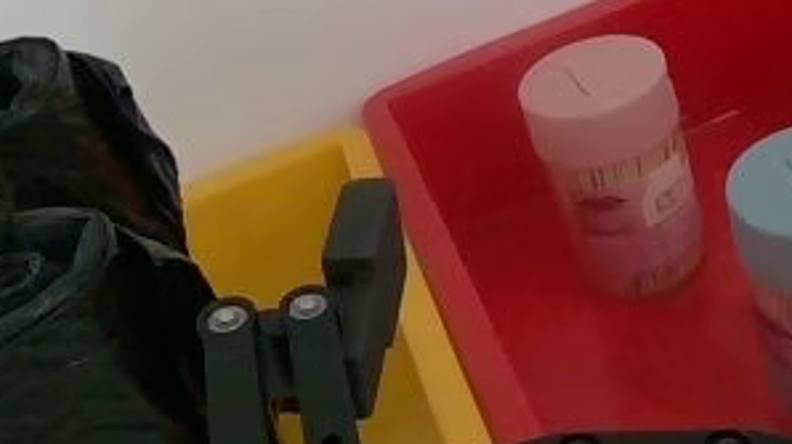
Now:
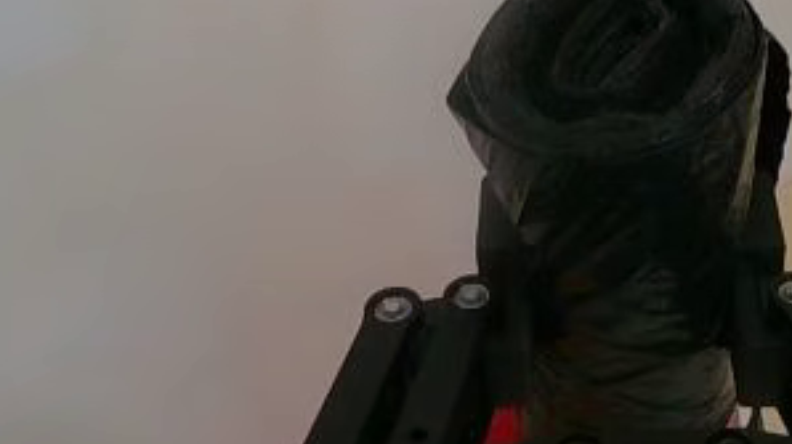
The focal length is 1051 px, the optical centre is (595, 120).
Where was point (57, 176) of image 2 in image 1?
out of view
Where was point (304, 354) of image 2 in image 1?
out of view
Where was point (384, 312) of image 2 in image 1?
on the gripper
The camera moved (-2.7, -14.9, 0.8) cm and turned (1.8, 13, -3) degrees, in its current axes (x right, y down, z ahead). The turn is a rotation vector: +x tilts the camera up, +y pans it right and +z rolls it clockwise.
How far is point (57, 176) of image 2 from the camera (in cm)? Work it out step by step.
In image 1: out of view, so can't triangulate
Estimated depth ≈ 29.9 cm
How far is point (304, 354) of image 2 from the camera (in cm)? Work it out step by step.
In image 1: out of view, so can't triangulate
Estimated depth ≈ 37.7 cm
